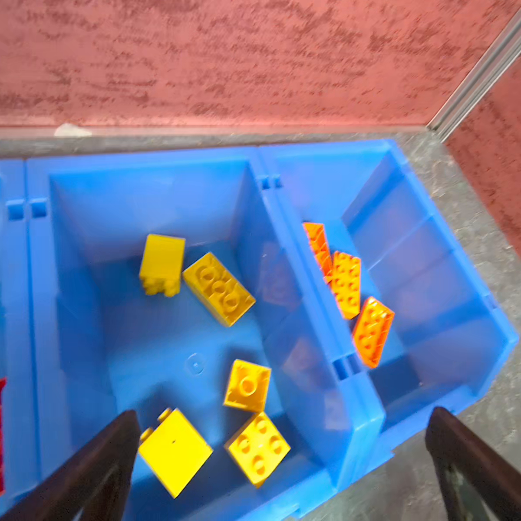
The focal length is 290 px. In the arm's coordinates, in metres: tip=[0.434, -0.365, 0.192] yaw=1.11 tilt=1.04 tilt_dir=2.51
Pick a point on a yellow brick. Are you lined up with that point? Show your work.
Yellow brick: pixel (258, 447)
Spot straight below the gripper: (219, 441)
Offset right in the picture ≈ 0.023 m
Offset up in the picture ≈ -0.004 m
Picture right, in the arm's axes = (cos(yaw), sin(yaw)) = (cos(1.11), sin(1.11)) = (0.445, 0.896)
Picture up, in the arm's axes = (-sin(yaw), cos(yaw)) = (-0.896, 0.445)
Move = offset right · picture right + offset up · picture up = 0.023 · (0.445, 0.896) + (-0.004) · (-0.896, 0.445) = (0.014, 0.019) m
Target = tip + move = (0.434, -0.365) + (0.014, 0.019) = (0.448, -0.346) m
Length of the move = √(0.014² + 0.019²) = 0.024 m
Lined up (within 0.02 m)? 0.024 ≥ 0.02, so no
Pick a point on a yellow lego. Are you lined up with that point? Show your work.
Yellow lego: pixel (174, 449)
Spot straight below the gripper: (219, 441)
Offset right in the picture ≈ -0.034 m
Offset up in the picture ≈ -0.004 m
Picture right, in the arm's axes = (cos(yaw), sin(yaw)) = (cos(1.11), sin(1.11)) = (0.445, 0.896)
Picture up, in the arm's axes = (-sin(yaw), cos(yaw)) = (-0.896, 0.445)
Move = offset right · picture right + offset up · picture up = -0.034 · (0.445, 0.896) + (-0.004) · (-0.896, 0.445) = (-0.012, -0.032) m
Target = tip + move = (0.434, -0.365) + (-0.012, -0.032) = (0.422, -0.397) m
Length of the move = √((-0.012)² + (-0.032)²) = 0.034 m
Lined up (within 0.02 m)? 0.034 ≥ 0.02, so no
